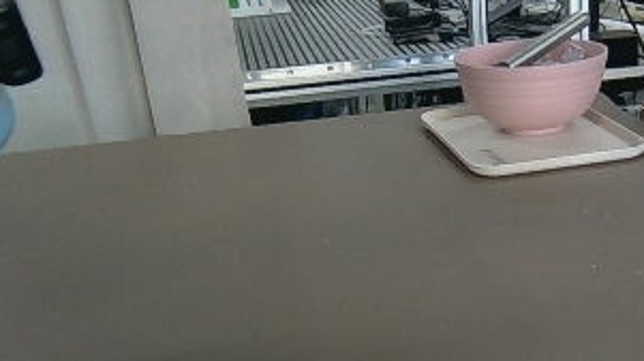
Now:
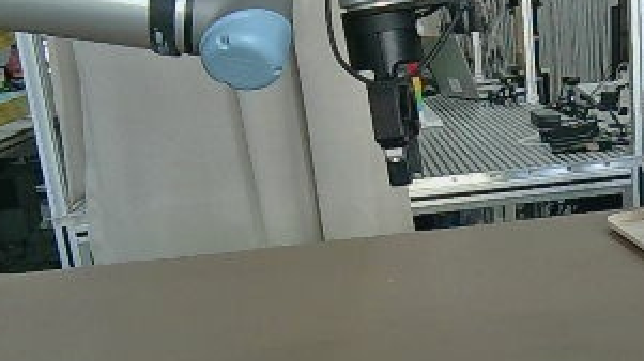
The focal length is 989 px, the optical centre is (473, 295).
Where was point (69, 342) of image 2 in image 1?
out of view
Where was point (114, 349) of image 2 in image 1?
out of view
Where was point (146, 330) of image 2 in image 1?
out of view
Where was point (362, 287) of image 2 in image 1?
[166, 188]
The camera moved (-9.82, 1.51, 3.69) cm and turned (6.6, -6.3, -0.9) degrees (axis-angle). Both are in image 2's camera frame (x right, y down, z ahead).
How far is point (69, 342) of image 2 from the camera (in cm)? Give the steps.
In image 1: out of view, so can't triangulate
Estimated depth ≈ 104.5 cm
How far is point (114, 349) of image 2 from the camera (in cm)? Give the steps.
In image 1: out of view, so can't triangulate
Estimated depth ≈ 101.6 cm
